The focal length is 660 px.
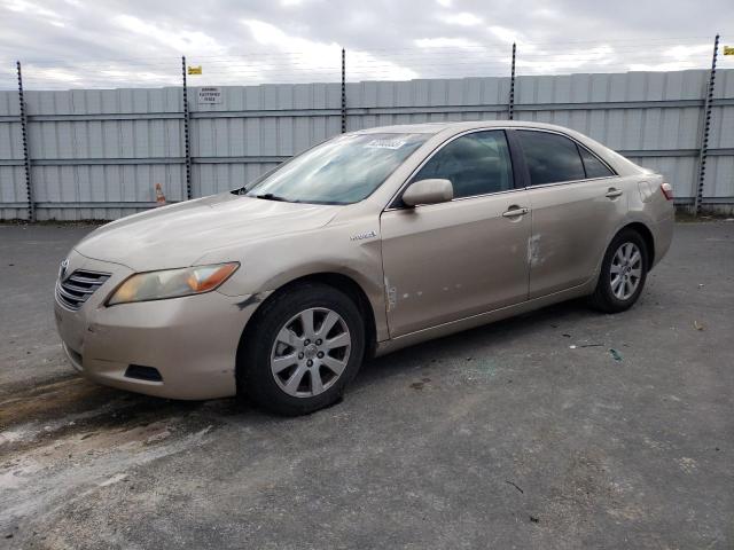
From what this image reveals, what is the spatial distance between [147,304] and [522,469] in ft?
6.10

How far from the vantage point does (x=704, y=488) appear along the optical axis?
2.72 meters

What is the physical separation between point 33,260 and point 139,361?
656 centimetres

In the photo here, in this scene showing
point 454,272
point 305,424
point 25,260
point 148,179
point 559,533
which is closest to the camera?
point 559,533

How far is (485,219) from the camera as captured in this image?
13.7 ft

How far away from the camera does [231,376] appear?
3.23m

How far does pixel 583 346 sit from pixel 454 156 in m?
1.59

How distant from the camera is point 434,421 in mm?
3404

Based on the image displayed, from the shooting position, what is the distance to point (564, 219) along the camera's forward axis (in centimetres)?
467

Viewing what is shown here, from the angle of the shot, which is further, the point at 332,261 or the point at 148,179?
the point at 148,179

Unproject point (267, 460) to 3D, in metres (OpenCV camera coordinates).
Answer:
(-0.45, 0.84, 3.02)

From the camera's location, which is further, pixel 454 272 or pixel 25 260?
pixel 25 260

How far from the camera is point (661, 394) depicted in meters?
3.71

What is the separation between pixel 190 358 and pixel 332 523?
107 centimetres

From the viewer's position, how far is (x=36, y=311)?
6.02 metres

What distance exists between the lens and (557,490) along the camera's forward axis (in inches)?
107

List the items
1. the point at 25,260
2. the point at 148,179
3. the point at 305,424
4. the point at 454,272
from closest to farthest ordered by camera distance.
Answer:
the point at 305,424 < the point at 454,272 < the point at 25,260 < the point at 148,179

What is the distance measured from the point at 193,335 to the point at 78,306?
691 mm

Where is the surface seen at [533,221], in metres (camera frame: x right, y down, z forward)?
(1.12, -0.36, 4.45)

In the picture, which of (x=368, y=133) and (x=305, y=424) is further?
(x=368, y=133)

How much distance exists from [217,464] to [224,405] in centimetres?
70

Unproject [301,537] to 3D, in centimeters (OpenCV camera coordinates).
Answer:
(-24, 96, 243)

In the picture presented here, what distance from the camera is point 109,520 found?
8.33 ft
